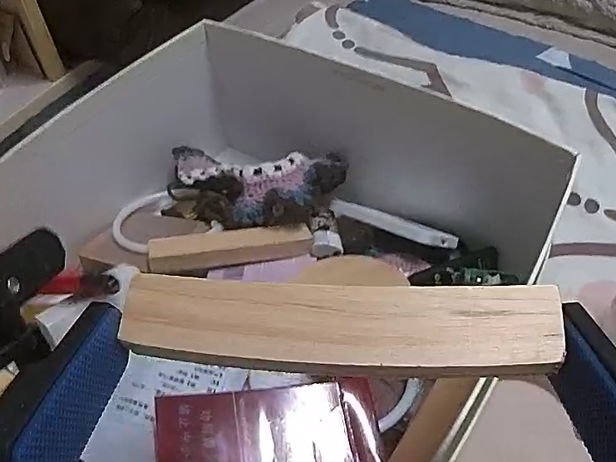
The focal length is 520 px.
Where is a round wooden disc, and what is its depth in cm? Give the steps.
Location: (343, 267)
Edge pixels: (302, 270), (400, 270)
Size in the image = 400 − 302 = 98 px
Physical size ≈ 5.2 cm
Depth = focal length × physical size / size in the image = 520 × 5.2 / 98 = 27.6 cm
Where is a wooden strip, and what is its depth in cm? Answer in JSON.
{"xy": [431, 331], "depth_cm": 9.8}
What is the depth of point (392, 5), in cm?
55.2
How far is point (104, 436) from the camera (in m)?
0.187
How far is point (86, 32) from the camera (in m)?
0.472
